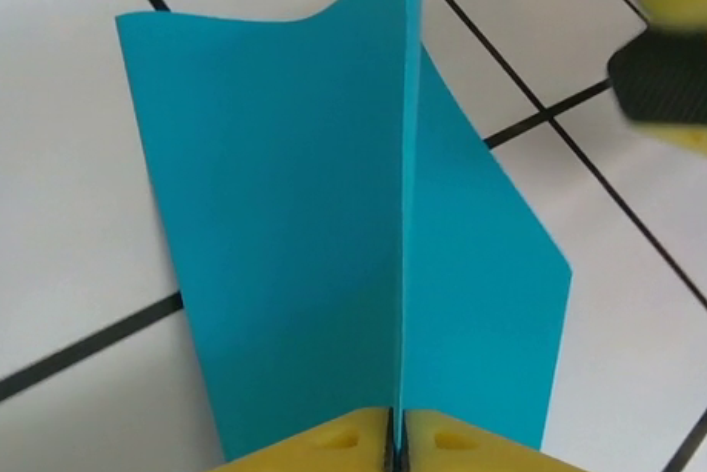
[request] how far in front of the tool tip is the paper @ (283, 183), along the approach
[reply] About 2.7 in
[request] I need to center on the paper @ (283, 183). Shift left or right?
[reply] Left
